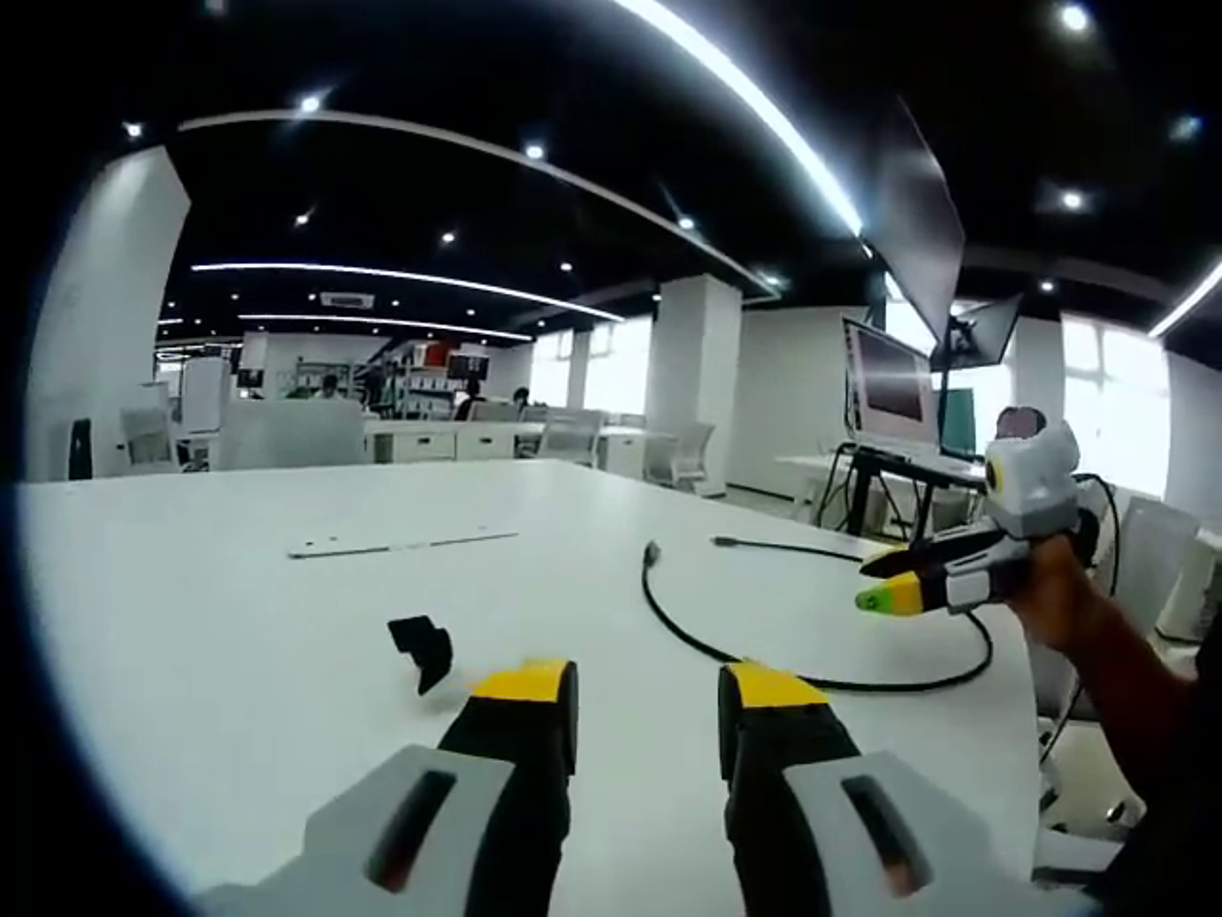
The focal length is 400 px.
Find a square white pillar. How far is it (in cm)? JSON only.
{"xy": [694, 352], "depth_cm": 439.4}
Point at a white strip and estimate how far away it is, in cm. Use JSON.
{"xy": [354, 319], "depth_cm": 480.9}
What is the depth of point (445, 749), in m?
0.055
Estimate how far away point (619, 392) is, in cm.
585.5
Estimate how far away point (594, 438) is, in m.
2.886
